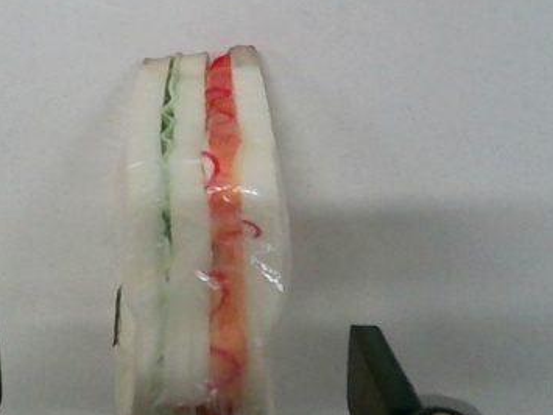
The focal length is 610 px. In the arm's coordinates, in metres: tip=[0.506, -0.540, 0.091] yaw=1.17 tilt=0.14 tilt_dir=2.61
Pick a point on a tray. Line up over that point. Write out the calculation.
Tray: at (463, 7)
Spot straight below the gripper: (179, 334)
Error right in the picture ~ 0.114 m
Error up in the picture ~ 0.104 m
Picture right, in the arm's axes = (cos(yaw), sin(yaw)) = (cos(1.17), sin(1.17)) = (0.390, 0.921)
Picture up, in the arm's axes = (-sin(yaw), cos(yaw)) = (-0.921, 0.390)
Move = error right * picture right + error up * picture up = 0.114 * (0.390, 0.921) + 0.104 * (-0.921, 0.390) = (-0.051, 0.146) m
New position = tip + move = (0.506, -0.540) + (-0.051, 0.146) = (0.455, -0.394) m
Distance to move = sqrt((-0.051)**2 + 0.146**2) = 0.155 m
Lined up already (within 0.02 m)? 0.155 >= 0.02, so no
